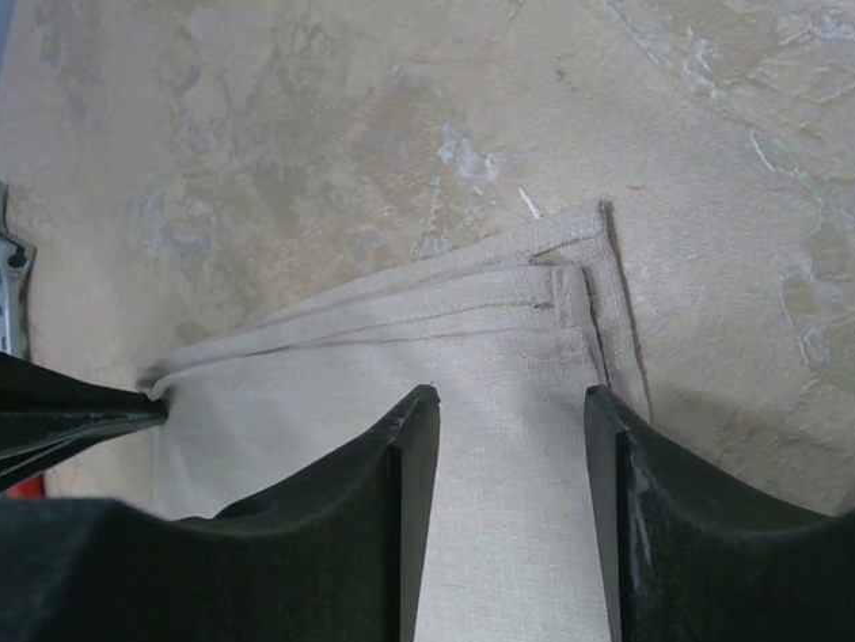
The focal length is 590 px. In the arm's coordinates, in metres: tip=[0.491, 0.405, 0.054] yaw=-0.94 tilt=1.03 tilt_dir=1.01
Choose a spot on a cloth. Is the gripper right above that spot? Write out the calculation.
Cloth: pixel (496, 322)
Where the gripper would land: (570, 388)
Offset right in the image ≈ -0.026 m
Offset up in the image ≈ 0.020 m
Image right, in the arm's axes = (cos(yaw), sin(yaw)) = (cos(-0.94), sin(-0.94)) = (0.590, -0.808)
Image up, in the arm's axes = (-sin(yaw), cos(yaw)) = (0.808, 0.590)
Move = offset right * image right + offset up * image up = -0.026 * (0.590, -0.808) + 0.020 * (0.808, 0.590) = (0.001, 0.033) m
Goal = tip + move = (0.491, 0.405) + (0.001, 0.033) = (0.492, 0.438) m
Distance to move = sqrt(0.001^2 + 0.033^2) = 0.033 m
Lined up (within 0.02 m)? 0.033 >= 0.02, so no
